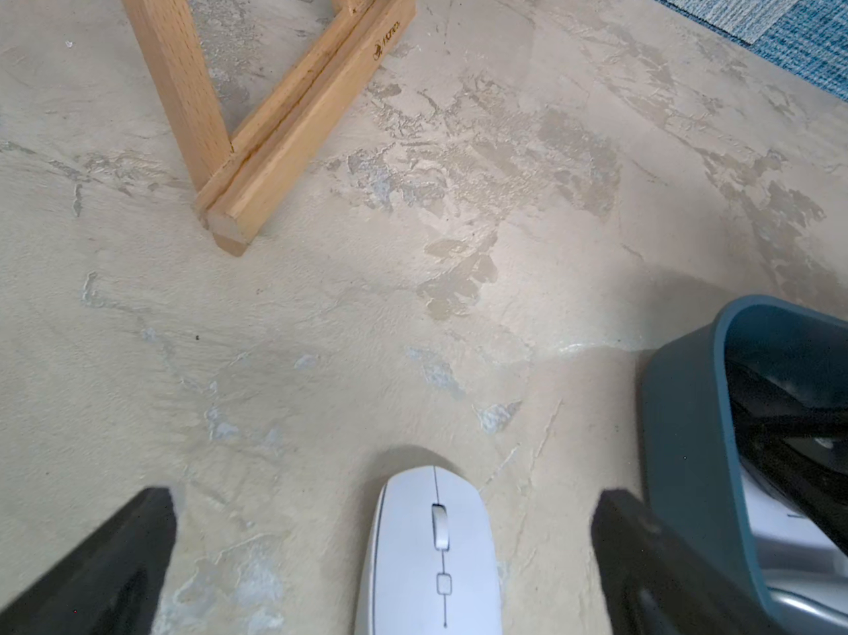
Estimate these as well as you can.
the loose white mouse vertical misalignment, end effector frame	95 millimeters down
sideways alignment to the loose white mouse	15 millimeters right
the loose white mouse along-axis distance ahead of gripper	46 millimeters
